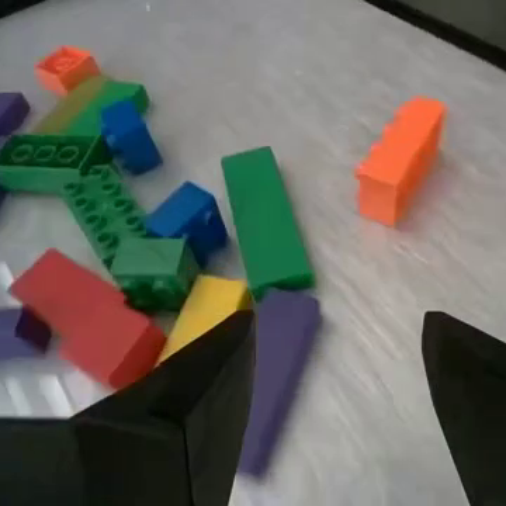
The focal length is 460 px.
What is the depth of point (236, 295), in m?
0.206
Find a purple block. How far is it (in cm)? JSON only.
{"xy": [288, 316], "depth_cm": 19.8}
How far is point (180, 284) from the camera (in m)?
0.204
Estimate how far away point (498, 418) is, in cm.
7.1
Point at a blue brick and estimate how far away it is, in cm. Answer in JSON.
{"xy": [186, 217], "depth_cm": 21.6}
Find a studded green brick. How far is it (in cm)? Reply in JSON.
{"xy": [155, 269], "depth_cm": 19.9}
